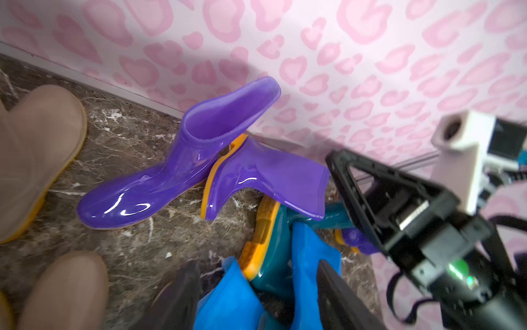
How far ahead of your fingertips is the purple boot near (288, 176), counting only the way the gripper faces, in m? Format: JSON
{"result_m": 0.316}
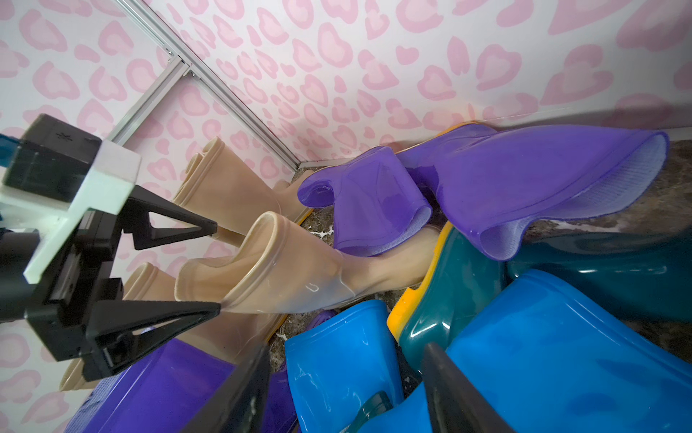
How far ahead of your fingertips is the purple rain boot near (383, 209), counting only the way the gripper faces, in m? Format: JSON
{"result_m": 0.287}
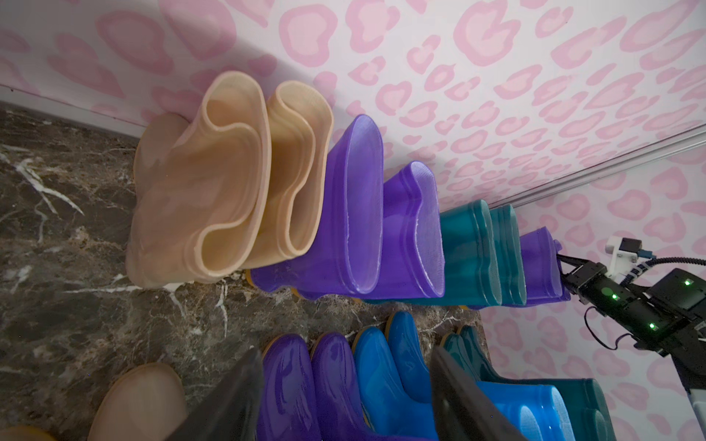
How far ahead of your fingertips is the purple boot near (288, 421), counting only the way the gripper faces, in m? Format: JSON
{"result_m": 0.121}
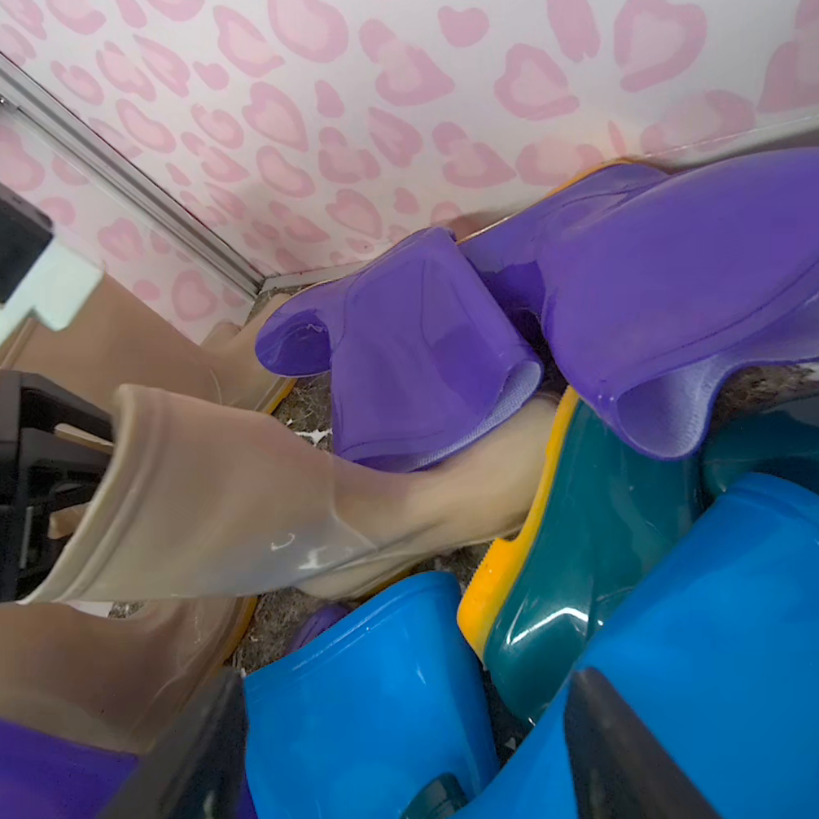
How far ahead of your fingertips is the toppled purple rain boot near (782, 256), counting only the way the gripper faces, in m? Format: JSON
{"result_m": 0.157}
